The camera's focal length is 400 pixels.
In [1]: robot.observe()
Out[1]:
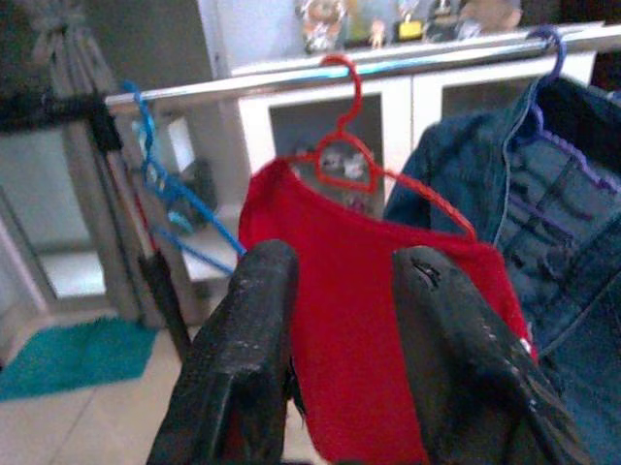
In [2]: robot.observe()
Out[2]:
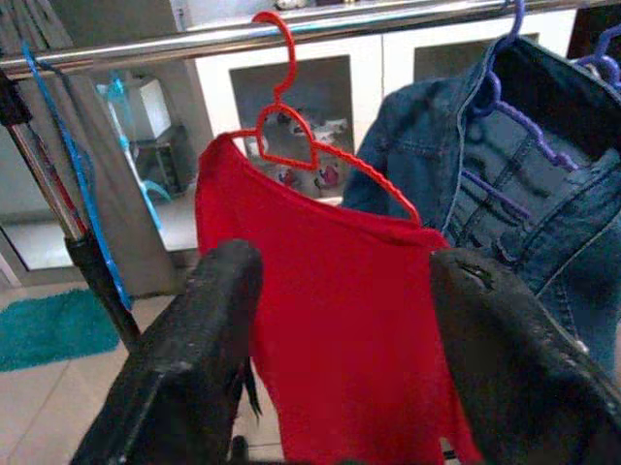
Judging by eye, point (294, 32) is 11.9 inches from the camera.
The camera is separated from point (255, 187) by 15.3 inches.
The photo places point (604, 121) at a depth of 11.9 inches.
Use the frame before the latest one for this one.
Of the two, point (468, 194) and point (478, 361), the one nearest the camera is point (478, 361).
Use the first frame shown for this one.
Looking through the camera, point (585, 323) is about 13.2 inches away.
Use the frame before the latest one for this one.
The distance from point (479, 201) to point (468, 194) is 0.8 inches.
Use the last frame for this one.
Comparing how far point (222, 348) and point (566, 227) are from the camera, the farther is point (566, 227).
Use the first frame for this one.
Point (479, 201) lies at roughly 16.0 inches from the camera.
